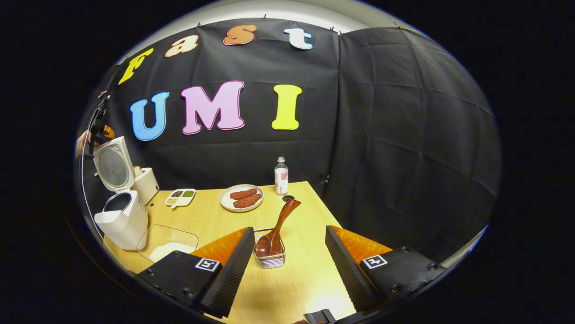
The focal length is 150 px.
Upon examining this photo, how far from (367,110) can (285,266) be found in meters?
0.912

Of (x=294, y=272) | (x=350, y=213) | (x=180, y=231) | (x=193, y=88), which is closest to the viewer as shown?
(x=294, y=272)

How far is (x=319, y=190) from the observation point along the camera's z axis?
1121 mm

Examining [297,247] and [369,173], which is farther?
[369,173]

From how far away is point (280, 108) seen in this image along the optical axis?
0.774 meters

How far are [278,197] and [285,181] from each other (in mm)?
94

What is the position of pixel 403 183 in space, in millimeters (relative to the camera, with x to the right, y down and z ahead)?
(587, 100, 559)

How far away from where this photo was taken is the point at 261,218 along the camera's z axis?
1.687 feet

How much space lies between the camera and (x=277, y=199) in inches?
25.45

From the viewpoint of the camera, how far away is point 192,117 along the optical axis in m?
0.616

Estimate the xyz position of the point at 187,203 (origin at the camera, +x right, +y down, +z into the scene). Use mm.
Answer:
(-477, 196, 540)

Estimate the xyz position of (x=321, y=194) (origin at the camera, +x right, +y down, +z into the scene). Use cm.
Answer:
(27.1, 26.3, 115.2)

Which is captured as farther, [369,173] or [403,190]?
[369,173]

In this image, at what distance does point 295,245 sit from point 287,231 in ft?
0.243

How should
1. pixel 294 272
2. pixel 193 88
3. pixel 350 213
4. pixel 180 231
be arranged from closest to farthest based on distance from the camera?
pixel 294 272, pixel 180 231, pixel 193 88, pixel 350 213

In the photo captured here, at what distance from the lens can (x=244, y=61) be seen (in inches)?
23.14

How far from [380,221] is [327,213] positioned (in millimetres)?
449

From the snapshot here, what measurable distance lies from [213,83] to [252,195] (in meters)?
0.715

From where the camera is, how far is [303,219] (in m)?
0.511

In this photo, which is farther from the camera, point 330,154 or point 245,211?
point 330,154

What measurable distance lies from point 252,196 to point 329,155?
2.132 feet

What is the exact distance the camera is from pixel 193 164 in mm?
712

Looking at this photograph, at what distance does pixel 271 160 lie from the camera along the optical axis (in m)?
0.873
